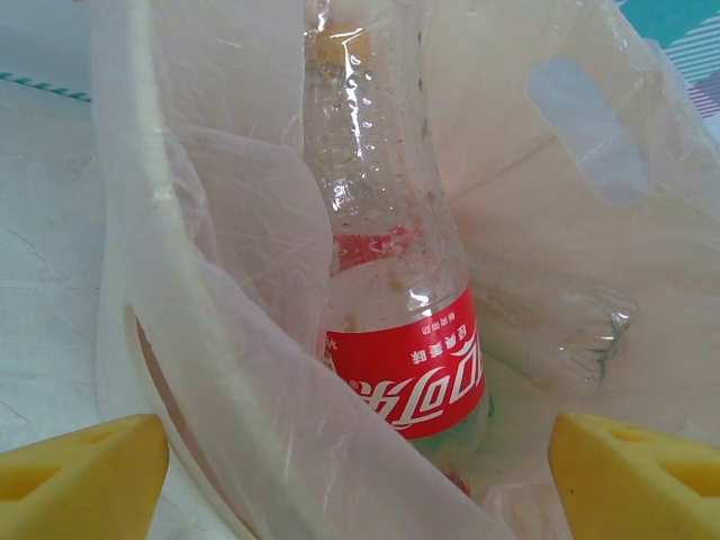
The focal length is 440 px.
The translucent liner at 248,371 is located 3.2 cm from the end effector's fingertips.
